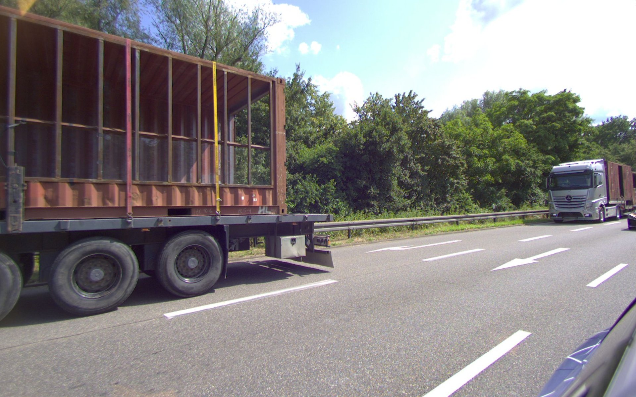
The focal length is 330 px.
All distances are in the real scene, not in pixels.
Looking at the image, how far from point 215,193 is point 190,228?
2.75ft

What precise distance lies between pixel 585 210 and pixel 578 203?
0.53 metres

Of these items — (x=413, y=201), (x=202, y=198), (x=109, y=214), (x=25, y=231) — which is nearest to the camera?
(x=25, y=231)

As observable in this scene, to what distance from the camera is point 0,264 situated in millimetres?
3951

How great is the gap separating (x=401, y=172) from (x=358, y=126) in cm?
535

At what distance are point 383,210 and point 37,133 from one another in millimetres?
15533

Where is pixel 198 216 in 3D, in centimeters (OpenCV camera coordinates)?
(-188, 35, 534)

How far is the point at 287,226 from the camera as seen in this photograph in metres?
7.03

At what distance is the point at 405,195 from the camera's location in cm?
1980

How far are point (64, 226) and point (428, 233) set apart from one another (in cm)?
1327

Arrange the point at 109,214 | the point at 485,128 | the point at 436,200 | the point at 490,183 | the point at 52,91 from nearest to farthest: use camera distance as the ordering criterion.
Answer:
the point at 109,214 → the point at 52,91 → the point at 436,200 → the point at 485,128 → the point at 490,183

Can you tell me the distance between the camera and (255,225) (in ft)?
21.6

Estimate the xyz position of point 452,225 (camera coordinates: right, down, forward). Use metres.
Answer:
(7.32, 1.54, 17.34)

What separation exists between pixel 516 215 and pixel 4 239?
85.1 ft

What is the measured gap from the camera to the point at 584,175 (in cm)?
2172

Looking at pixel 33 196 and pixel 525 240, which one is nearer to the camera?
pixel 33 196

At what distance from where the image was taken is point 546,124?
3938cm

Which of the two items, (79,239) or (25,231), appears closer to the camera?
(25,231)

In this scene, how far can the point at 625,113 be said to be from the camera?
2167 inches

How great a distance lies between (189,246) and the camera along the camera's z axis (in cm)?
525

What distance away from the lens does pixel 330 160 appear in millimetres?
16769

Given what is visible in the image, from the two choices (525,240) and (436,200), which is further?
(436,200)

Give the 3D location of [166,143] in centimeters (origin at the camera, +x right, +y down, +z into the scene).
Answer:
(-329, -111, 738)
